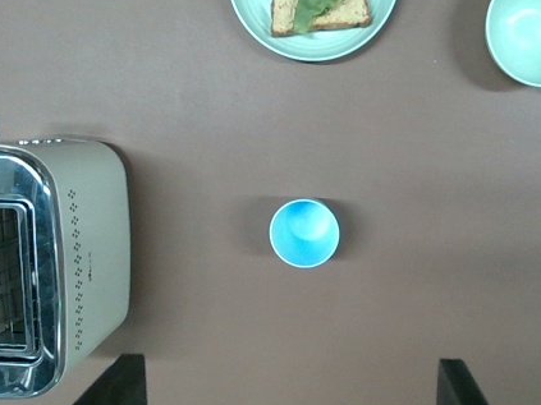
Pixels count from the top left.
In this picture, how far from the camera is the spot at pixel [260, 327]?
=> From the viewpoint of this photo, the spot at pixel [260, 327] is 66.0 centimeters away.
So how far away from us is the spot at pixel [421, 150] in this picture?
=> The range from the camera to the spot at pixel [421, 150] is 59.4 centimeters.
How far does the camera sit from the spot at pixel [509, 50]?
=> Relative to the camera, the spot at pixel [509, 50] sits at a depth of 54.6 centimeters.
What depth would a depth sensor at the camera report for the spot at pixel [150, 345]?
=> From the lens, the spot at pixel [150, 345] is about 68.5 centimeters away.
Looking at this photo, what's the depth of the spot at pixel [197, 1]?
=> The spot at pixel [197, 1] lies at roughly 60.4 centimeters from the camera.
